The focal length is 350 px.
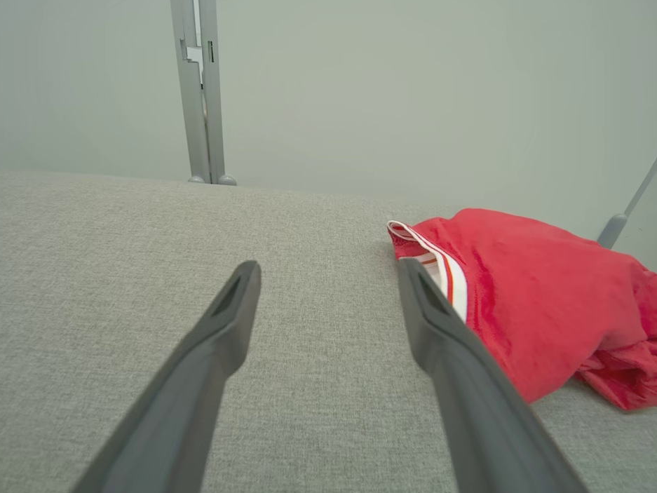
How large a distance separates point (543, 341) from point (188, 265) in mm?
254

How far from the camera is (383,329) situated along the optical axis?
0.252 metres

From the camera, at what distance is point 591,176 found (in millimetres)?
784

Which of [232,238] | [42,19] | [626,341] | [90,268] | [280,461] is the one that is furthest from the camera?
[42,19]

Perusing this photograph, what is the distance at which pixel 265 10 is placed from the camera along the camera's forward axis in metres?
0.599

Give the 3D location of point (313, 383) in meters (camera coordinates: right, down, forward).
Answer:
(-0.009, 0.083, 0.209)

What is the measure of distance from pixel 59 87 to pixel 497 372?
0.868 metres

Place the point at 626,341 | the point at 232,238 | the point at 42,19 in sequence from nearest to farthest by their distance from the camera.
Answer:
1. the point at 626,341
2. the point at 232,238
3. the point at 42,19

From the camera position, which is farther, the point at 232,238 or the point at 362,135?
the point at 362,135

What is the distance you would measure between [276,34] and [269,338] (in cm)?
59.7

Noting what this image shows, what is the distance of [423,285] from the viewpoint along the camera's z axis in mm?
96

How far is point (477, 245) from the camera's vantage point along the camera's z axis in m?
0.268

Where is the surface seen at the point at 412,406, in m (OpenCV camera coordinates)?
(0.050, 0.095, 0.206)

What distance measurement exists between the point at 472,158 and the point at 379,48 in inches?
12.14

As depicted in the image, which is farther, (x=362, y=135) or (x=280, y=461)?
(x=362, y=135)

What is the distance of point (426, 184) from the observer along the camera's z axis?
2.595ft

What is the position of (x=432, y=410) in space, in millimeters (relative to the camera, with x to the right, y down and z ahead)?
(61, 97, 205)

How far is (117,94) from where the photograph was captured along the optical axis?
653 mm

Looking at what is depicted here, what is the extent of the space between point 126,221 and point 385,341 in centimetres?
26.3

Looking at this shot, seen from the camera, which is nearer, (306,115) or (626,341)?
(626,341)

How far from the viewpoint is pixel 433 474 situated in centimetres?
17.8

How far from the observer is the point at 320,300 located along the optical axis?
0.878 ft

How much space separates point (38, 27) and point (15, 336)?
2.222ft
